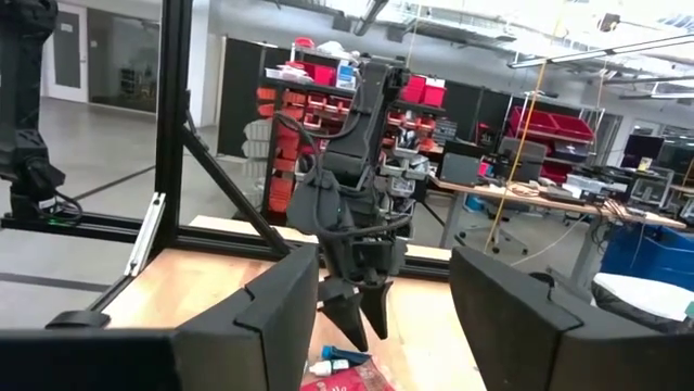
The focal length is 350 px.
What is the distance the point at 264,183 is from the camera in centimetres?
269.2

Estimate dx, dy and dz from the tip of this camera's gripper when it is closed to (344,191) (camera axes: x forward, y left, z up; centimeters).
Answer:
(32.9, 1.6, 2.5)

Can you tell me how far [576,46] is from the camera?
4.38 m

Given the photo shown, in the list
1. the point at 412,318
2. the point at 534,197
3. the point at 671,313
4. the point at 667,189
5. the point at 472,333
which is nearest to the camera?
the point at 472,333

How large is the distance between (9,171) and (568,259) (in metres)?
3.80

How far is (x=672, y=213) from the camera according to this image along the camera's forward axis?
2.64m

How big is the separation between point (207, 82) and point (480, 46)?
3.80 meters

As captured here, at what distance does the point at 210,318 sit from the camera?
2.42 inches

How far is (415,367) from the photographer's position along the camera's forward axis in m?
0.47

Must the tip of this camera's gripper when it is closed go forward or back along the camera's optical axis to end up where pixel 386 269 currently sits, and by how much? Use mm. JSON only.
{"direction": "forward", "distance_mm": 344}

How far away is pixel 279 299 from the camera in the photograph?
6.9cm

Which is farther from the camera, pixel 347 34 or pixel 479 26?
pixel 347 34

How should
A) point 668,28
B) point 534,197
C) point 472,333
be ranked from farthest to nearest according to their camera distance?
point 668,28 → point 534,197 → point 472,333

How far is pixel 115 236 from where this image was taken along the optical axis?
0.65 m

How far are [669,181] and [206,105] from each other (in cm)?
509.3

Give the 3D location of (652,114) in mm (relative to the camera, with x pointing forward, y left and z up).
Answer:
(4589, -4002, 1088)

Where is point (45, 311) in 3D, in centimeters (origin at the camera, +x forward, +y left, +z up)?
(151.1, 131.8, -49.4)

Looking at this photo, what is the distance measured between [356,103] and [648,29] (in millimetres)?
5153

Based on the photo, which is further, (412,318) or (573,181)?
(573,181)

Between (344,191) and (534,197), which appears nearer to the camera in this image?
(344,191)

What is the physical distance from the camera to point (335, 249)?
1.379 ft

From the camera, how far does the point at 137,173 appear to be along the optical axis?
334.7 centimetres

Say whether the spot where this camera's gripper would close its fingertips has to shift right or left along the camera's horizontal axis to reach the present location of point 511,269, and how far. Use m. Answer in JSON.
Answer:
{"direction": "right", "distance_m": 0.028}

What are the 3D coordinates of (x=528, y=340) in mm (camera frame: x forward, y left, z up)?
(67, -34, -27)

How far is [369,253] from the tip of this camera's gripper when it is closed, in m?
0.33

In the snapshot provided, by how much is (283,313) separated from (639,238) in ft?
11.19

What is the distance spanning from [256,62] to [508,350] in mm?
4292
